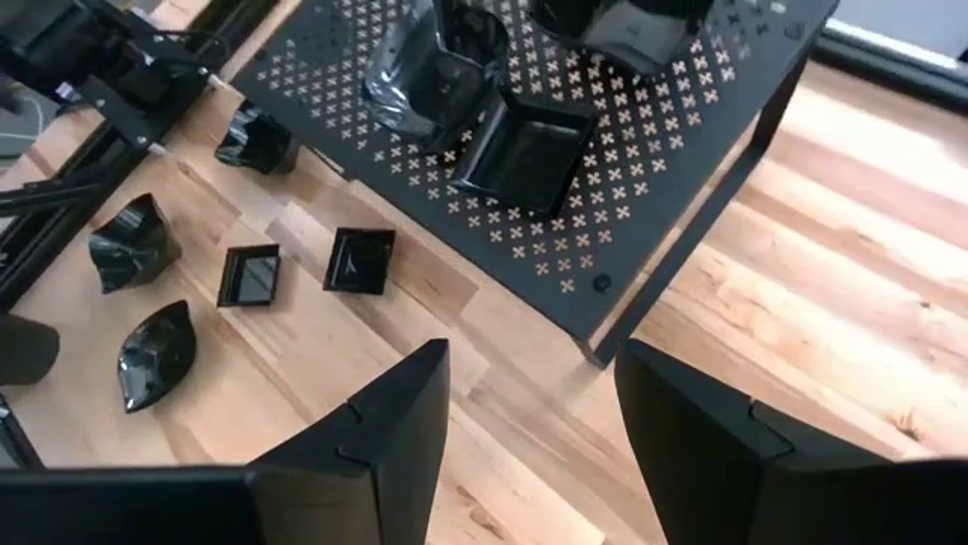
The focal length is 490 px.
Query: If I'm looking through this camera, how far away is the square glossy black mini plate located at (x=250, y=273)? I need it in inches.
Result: 18.9
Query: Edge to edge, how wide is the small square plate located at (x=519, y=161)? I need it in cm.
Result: 5.9
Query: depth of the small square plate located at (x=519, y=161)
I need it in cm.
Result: 26.6
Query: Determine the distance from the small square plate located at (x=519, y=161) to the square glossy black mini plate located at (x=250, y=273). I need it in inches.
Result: 13.3
